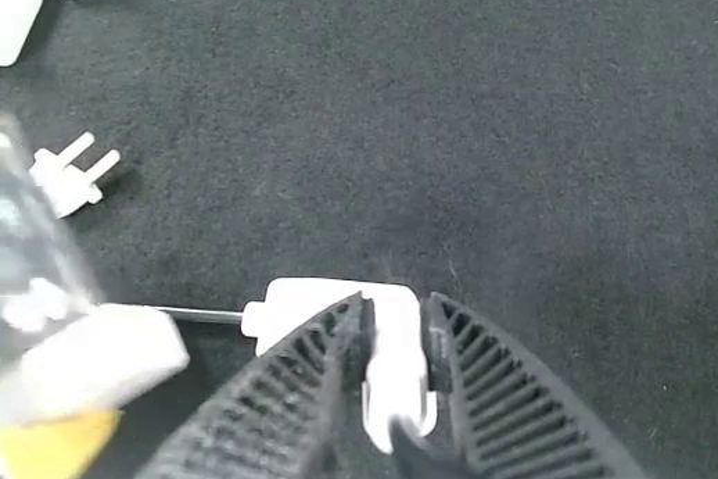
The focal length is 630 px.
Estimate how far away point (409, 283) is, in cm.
22.0
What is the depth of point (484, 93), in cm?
24.7
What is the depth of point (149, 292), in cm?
21.9
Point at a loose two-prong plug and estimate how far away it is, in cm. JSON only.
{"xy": [69, 174], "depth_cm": 21.7}
